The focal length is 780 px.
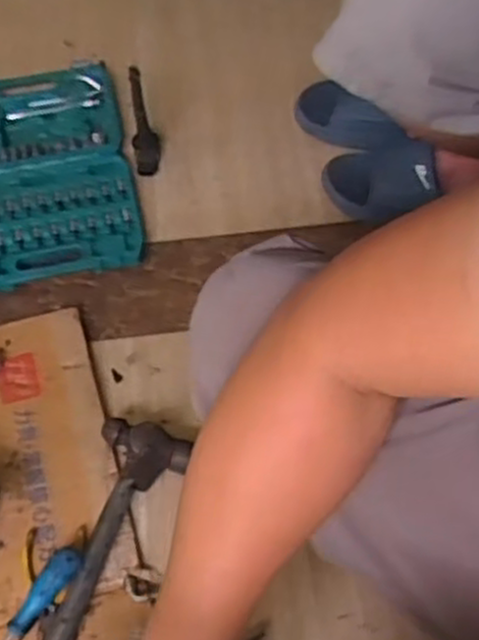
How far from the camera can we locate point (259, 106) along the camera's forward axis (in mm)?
1276

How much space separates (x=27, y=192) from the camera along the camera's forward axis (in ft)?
3.754

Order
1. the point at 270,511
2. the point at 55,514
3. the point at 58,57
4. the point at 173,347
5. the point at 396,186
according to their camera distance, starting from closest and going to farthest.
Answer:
1. the point at 270,511
2. the point at 55,514
3. the point at 173,347
4. the point at 396,186
5. the point at 58,57

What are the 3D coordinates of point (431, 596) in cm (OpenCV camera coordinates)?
(12.8, 18.4, 51.3)

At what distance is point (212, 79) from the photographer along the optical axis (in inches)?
51.20

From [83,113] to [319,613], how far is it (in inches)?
32.73

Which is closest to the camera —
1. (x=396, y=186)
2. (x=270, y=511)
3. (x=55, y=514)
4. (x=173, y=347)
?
(x=270, y=511)

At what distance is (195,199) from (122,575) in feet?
1.844

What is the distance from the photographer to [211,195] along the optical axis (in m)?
1.175

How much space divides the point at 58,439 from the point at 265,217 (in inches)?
17.78

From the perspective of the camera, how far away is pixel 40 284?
107.4cm

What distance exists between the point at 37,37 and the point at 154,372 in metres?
0.721

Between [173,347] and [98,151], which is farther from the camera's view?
[98,151]

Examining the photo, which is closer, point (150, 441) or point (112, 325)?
point (150, 441)

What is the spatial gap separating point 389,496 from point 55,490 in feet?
1.675

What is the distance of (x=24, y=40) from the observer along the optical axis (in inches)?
54.85

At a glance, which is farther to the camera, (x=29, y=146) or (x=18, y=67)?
(x=18, y=67)

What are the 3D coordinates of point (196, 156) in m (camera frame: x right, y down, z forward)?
(-0.065, -0.249, 1.210)

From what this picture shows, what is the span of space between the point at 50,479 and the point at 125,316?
245 millimetres

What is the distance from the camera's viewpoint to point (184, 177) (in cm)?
119.3

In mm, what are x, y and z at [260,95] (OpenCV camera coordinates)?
(35, -364, 1289)

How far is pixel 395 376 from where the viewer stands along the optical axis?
387 mm

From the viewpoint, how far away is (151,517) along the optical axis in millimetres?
878
